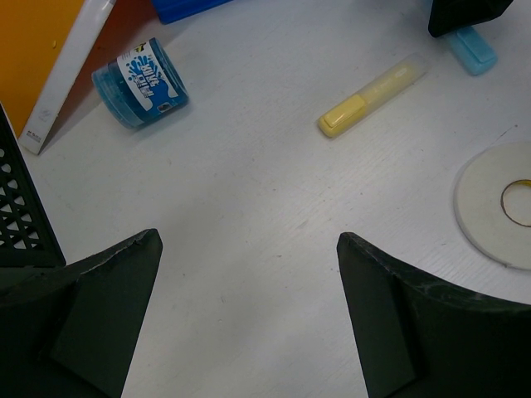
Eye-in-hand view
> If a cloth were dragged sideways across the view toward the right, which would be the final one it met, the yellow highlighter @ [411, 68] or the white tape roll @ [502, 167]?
the white tape roll
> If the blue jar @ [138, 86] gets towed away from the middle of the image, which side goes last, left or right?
right
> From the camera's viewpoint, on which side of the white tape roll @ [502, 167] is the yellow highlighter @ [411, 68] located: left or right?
left
